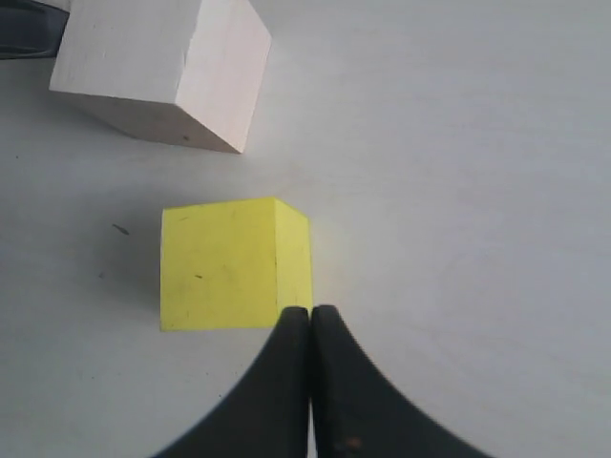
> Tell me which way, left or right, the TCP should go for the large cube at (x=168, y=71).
Left.
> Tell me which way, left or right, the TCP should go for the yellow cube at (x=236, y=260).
Left.
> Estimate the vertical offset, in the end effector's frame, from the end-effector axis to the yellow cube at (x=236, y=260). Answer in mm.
Down: 24 millimeters.
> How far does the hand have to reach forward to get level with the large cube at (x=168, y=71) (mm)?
About 134 millimeters.
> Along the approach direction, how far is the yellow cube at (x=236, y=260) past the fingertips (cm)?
About 9.6 centimeters.
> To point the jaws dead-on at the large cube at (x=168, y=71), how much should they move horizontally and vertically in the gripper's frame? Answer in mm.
Left: 65 millimeters, up: 57 millimeters.
